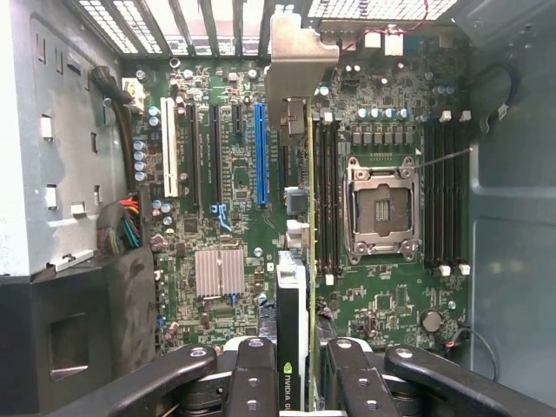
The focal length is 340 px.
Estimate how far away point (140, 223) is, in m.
0.289
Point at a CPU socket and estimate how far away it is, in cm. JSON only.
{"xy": [380, 195], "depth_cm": 33.0}
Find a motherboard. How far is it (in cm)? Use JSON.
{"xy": [227, 184], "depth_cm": 31.8}
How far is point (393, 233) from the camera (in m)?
0.331
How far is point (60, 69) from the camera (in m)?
0.205
